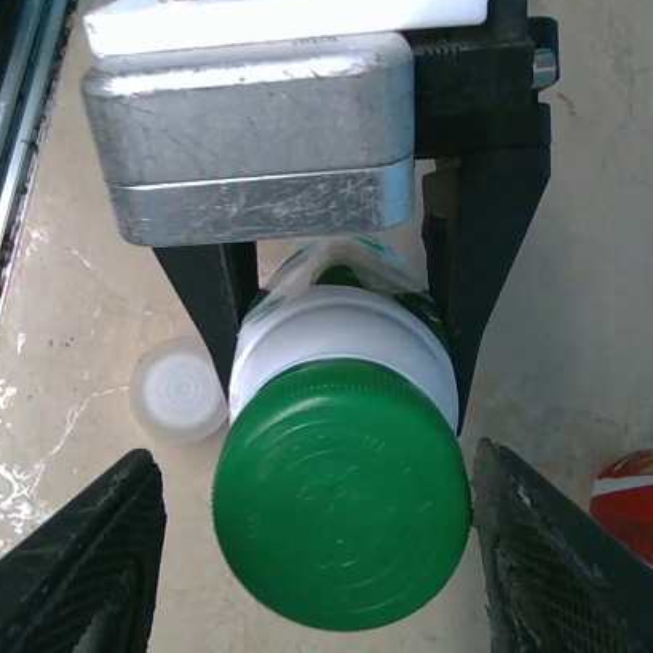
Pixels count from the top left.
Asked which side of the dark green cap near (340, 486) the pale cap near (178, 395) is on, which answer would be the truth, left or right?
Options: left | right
left
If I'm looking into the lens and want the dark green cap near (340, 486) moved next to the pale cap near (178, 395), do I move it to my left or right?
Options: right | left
right
